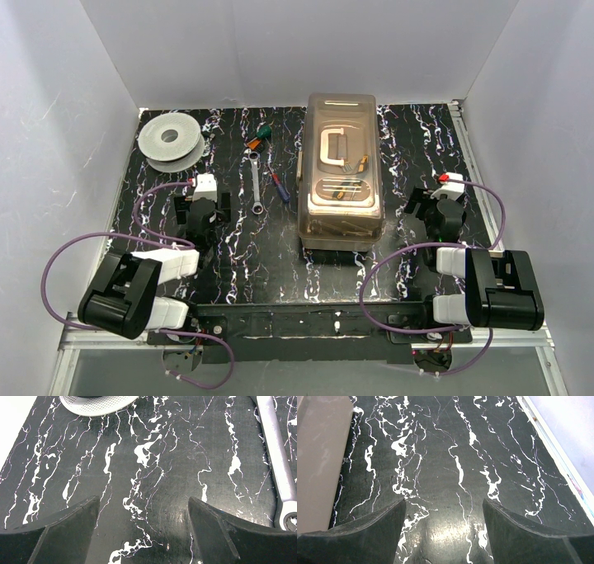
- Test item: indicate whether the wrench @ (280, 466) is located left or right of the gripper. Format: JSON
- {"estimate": "right"}
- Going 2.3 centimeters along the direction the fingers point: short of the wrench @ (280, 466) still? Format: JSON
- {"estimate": true}
